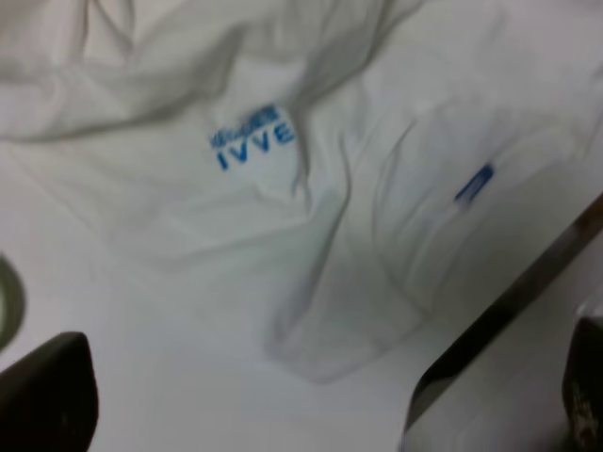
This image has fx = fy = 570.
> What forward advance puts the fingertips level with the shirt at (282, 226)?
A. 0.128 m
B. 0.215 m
B
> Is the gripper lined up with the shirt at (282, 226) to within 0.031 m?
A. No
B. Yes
A
